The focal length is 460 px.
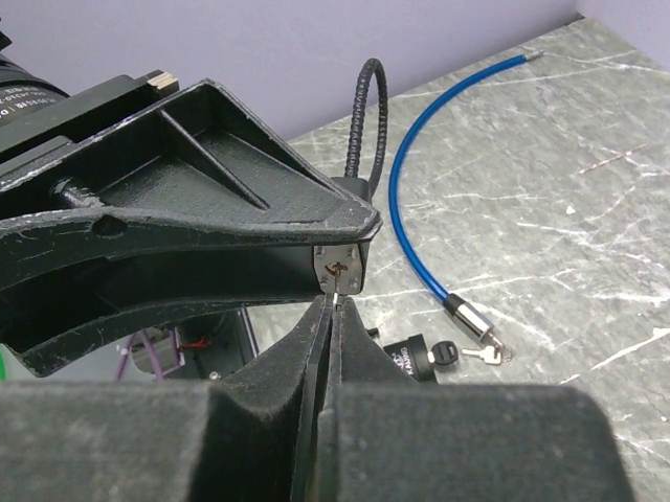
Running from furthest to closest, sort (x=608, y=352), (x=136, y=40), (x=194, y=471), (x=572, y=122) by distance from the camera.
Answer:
(x=572, y=122) > (x=136, y=40) > (x=608, y=352) > (x=194, y=471)

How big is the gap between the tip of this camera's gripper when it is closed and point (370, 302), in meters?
0.419

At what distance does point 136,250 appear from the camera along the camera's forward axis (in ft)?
0.456

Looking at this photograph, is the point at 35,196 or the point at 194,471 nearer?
the point at 194,471

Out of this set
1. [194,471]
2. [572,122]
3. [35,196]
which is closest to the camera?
[194,471]

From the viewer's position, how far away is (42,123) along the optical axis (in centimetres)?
14.3

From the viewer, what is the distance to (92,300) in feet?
0.542

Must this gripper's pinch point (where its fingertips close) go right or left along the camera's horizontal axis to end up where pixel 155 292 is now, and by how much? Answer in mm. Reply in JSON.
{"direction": "left", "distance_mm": 65}

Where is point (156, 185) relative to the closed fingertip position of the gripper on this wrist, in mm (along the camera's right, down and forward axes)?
(-58, -39, 1)

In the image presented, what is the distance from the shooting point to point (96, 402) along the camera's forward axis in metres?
0.033

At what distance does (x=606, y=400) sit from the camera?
45.1 cm

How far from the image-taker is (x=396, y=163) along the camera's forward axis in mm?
665

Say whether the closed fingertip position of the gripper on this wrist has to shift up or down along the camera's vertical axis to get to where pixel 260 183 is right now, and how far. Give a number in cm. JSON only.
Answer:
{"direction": "up", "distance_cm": 4.1}

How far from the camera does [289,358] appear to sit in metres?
0.091

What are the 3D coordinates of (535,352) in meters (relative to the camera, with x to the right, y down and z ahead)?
(0.220, 0.112, 0.489)

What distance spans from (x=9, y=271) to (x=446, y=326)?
1.524ft

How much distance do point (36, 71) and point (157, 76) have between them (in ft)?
1.729

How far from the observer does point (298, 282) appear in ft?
0.571

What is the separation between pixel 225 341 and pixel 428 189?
1.114 feet

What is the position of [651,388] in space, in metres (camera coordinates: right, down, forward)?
(0.323, 0.140, 0.447)

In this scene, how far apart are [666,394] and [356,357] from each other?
0.496m

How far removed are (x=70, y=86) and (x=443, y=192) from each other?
1.675ft

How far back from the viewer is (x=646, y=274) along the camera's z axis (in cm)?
50.8

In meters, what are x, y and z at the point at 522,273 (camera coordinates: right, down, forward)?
(0.227, 0.027, 0.540)

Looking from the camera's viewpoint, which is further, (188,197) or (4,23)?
(4,23)

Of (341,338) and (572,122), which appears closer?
(341,338)

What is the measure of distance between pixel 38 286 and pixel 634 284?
565mm
